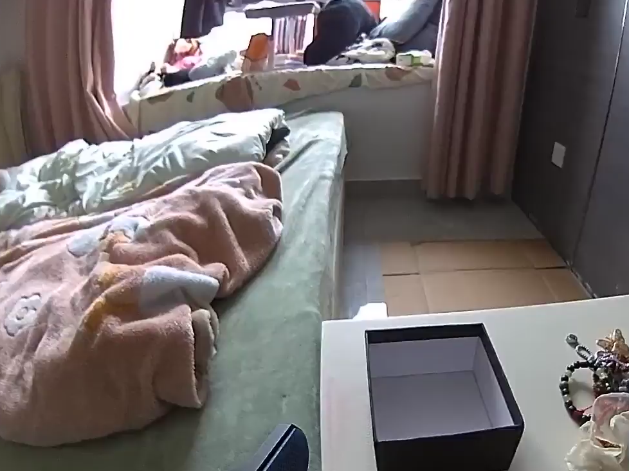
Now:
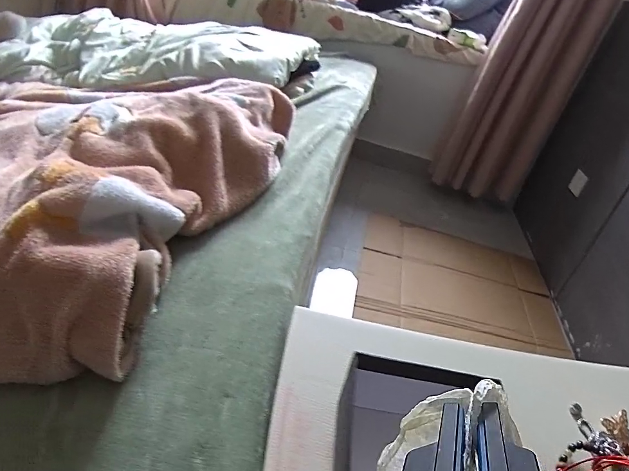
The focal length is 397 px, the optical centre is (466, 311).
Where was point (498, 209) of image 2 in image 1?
[498, 203]
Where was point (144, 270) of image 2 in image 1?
[200, 323]
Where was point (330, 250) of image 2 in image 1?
[353, 286]
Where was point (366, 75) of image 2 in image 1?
[334, 123]
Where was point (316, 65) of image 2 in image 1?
[286, 130]
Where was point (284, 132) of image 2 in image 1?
[277, 196]
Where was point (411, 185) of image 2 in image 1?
[411, 207]
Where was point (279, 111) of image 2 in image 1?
[267, 180]
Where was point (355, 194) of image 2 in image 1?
[360, 231]
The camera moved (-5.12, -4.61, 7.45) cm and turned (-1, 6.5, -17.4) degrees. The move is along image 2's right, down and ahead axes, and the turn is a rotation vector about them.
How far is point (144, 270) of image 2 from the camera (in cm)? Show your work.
Match in image 1: (200, 323)
Lens distortion: too large to triangulate
Estimated depth ≈ 21.1 cm
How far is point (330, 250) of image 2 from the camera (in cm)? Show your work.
Match in image 1: (353, 286)
Lens distortion: too large to triangulate
Estimated depth ≈ 112.6 cm
